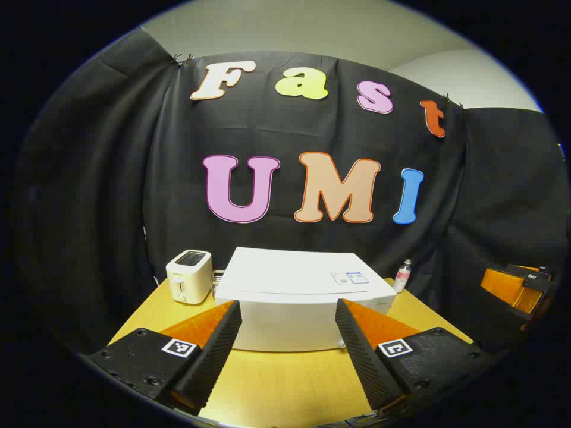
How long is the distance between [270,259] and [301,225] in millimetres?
292

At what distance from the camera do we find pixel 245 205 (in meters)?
0.76

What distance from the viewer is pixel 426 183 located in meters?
0.76

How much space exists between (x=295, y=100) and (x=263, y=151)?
323mm

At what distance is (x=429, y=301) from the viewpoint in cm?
79.8

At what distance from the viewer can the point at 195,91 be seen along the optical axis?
2.258 ft

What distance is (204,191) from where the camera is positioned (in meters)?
0.76

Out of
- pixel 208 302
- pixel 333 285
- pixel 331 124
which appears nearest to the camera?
pixel 333 285

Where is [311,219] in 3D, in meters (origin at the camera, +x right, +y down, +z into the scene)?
(0.104, 0.026, 0.755)

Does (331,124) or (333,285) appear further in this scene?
(331,124)

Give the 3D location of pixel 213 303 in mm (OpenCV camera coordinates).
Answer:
(-262, 366, 583)

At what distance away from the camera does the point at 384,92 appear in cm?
73.5

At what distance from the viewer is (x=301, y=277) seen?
16.55 inches

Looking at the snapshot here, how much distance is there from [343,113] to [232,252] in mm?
872

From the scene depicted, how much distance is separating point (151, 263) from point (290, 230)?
70.8 cm

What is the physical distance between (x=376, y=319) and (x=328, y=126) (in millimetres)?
809

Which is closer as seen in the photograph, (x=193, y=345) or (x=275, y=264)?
(x=193, y=345)

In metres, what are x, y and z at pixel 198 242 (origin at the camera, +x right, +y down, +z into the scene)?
(-0.383, 0.142, 0.764)

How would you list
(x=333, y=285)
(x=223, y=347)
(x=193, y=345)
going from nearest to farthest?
(x=193, y=345)
(x=223, y=347)
(x=333, y=285)

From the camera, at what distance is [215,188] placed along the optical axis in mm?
751

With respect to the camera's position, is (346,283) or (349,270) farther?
(349,270)

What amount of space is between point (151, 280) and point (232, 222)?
1.904 ft

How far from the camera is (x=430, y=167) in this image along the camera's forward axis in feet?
2.48
